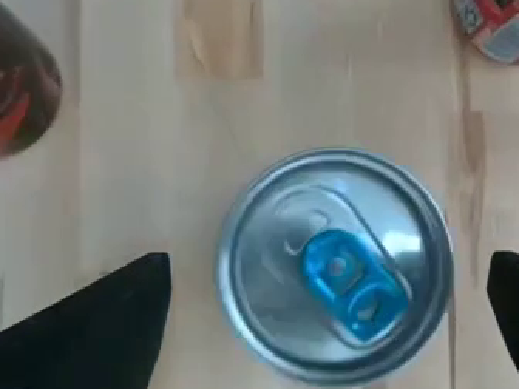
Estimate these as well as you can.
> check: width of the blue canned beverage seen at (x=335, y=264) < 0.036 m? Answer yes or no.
No
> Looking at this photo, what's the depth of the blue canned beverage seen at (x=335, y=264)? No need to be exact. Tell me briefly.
The blue canned beverage seen at (x=335, y=264) appears at a camera distance of 0.11 m.
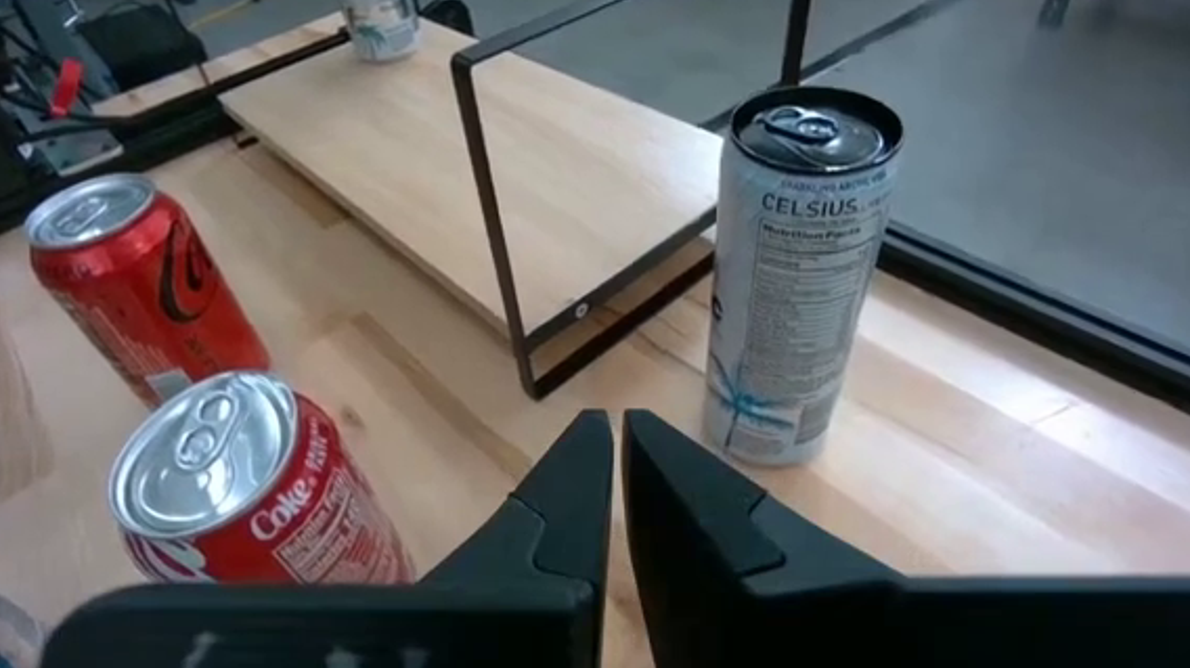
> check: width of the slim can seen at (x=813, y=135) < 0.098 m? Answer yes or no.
Yes
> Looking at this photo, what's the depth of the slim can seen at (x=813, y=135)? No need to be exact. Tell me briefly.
The slim can seen at (x=813, y=135) appears at a camera distance of 0.21 m.
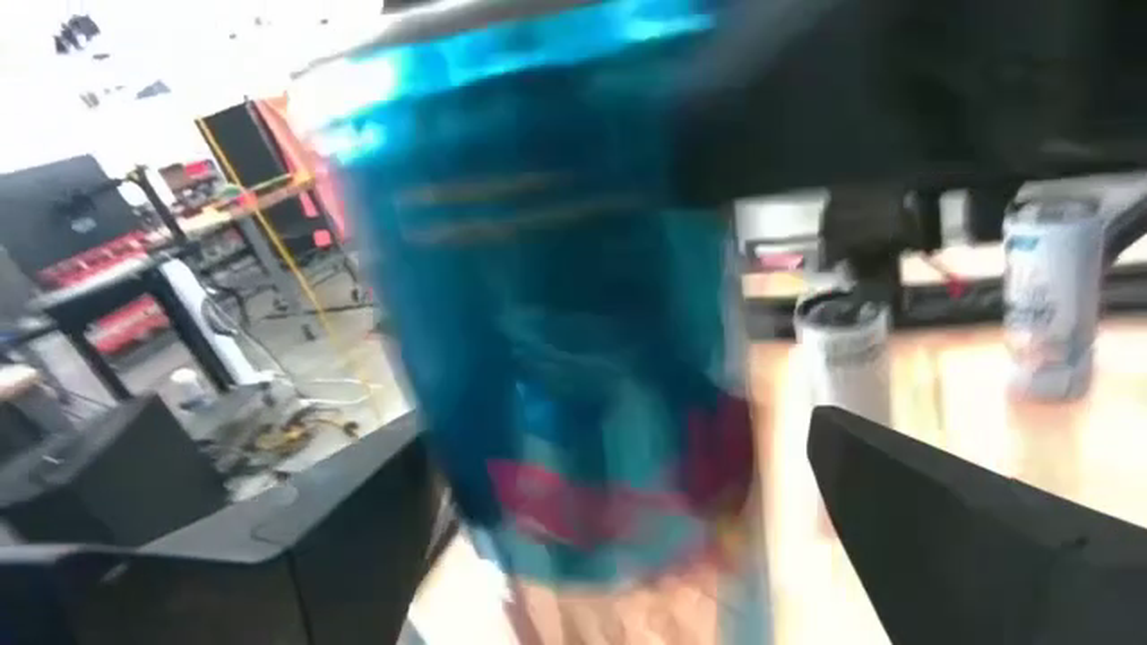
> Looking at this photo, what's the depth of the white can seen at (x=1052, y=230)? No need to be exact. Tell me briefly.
The white can seen at (x=1052, y=230) appears at a camera distance of 0.41 m.
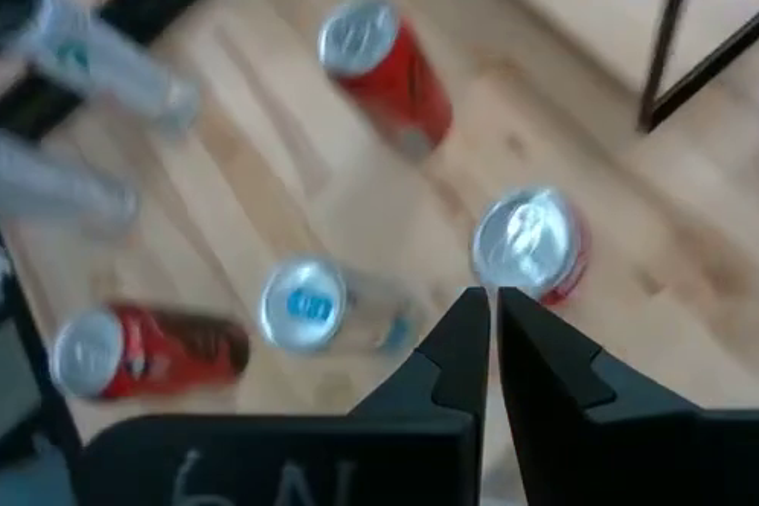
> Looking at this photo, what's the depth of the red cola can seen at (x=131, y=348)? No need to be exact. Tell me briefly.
The red cola can seen at (x=131, y=348) appears at a camera distance of 0.30 m.
